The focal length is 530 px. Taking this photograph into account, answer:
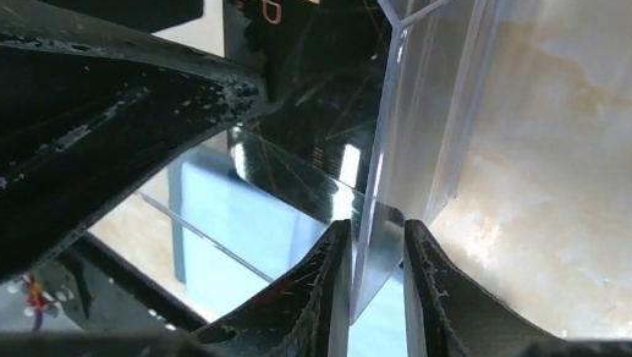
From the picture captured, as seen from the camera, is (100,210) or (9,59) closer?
(9,59)

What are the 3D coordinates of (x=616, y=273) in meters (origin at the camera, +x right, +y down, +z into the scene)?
(0.094, 0.030, 0.154)

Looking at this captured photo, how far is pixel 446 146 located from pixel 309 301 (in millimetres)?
86

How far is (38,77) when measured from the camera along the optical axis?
115mm

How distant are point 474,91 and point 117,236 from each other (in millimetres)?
297

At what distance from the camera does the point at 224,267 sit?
258mm

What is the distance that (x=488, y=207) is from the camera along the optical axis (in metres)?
0.17

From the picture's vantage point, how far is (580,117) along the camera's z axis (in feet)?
0.45

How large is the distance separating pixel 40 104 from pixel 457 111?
10.7 cm

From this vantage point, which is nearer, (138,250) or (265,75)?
(265,75)

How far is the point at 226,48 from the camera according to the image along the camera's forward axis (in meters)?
0.15

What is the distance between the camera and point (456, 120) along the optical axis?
0.16m

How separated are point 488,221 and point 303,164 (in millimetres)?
68

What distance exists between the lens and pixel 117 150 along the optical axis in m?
0.14

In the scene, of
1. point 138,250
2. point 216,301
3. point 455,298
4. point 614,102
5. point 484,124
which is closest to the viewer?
point 455,298

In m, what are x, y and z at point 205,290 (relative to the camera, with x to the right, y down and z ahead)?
(-0.054, 0.056, 0.281)

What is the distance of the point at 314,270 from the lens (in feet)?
0.34

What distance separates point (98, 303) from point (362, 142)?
1.281 ft

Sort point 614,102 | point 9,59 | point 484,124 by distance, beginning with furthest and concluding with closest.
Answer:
point 484,124 > point 614,102 > point 9,59

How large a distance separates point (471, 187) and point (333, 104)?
6.4cm

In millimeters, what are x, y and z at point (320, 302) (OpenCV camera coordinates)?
(1, 21, 89)

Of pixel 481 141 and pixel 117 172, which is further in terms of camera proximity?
pixel 481 141

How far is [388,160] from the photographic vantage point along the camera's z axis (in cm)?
13.5
